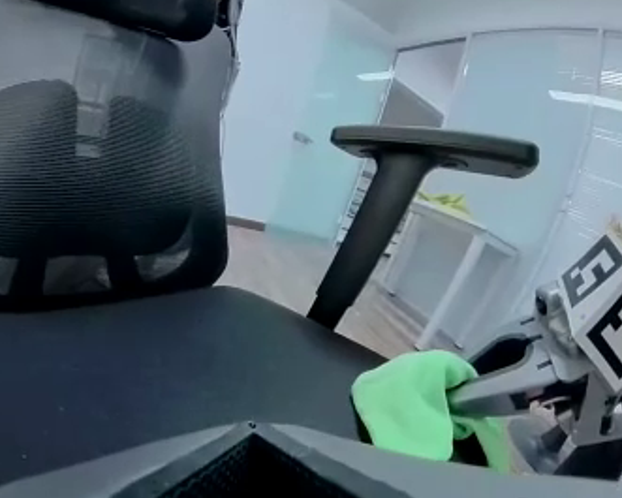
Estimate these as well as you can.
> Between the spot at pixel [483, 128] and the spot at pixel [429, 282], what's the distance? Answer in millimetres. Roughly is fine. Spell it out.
One thousand fifty-nine millimetres
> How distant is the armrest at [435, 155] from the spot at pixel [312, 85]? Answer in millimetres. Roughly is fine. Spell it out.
Two thousand two hundred fifty-nine millimetres
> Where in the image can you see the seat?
[70, 361]
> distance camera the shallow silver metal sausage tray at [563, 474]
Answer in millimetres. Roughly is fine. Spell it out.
Not found
